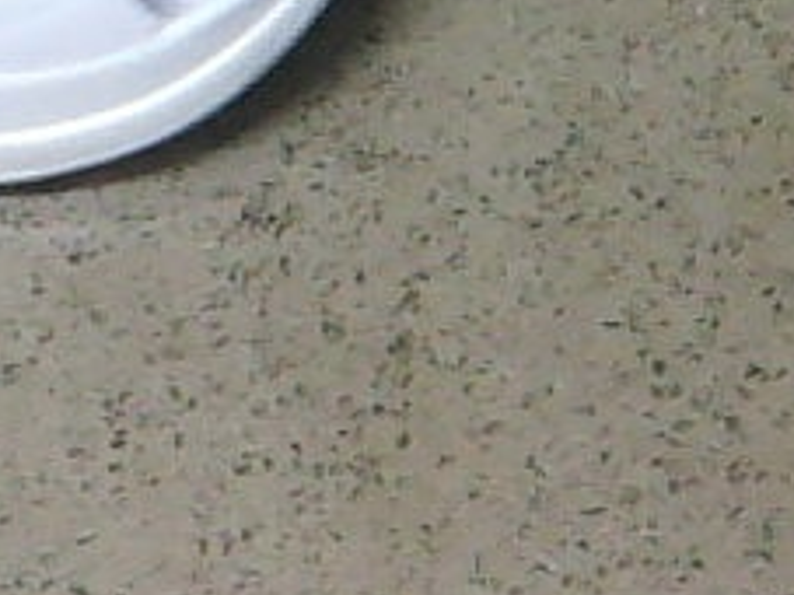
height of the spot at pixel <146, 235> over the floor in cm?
0.0 cm
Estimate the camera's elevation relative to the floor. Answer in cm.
22.8 cm
